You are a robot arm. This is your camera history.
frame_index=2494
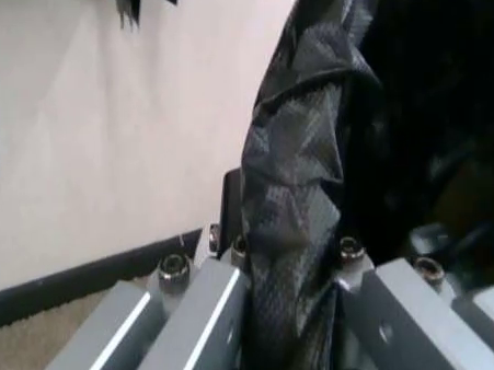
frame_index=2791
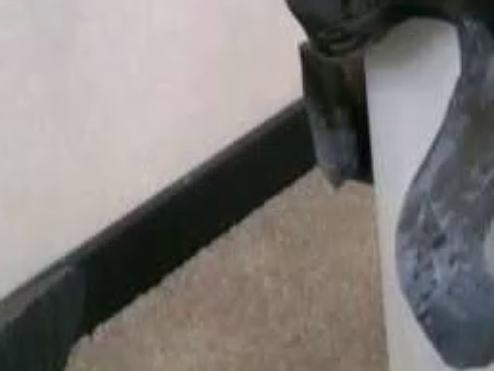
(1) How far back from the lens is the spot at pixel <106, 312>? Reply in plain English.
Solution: It's about 47.0 centimeters away.
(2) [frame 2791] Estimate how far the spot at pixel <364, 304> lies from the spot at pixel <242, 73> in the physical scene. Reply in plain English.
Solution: 17.2 centimeters or so.
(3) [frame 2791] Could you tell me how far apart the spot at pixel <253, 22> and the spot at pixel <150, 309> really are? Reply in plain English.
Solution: Roughly 18.8 centimeters in a straight line.
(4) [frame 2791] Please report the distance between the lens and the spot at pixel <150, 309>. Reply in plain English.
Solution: Roughly 47.6 centimeters from the viewpoint.
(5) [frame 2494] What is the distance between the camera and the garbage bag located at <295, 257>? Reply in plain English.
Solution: Roughly 9.1 centimeters from the viewpoint.
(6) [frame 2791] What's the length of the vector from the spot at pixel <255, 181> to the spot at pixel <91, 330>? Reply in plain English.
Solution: About 16.8 centimeters apart.
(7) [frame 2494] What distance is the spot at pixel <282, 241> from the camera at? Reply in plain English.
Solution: 9.4 centimeters from the camera.
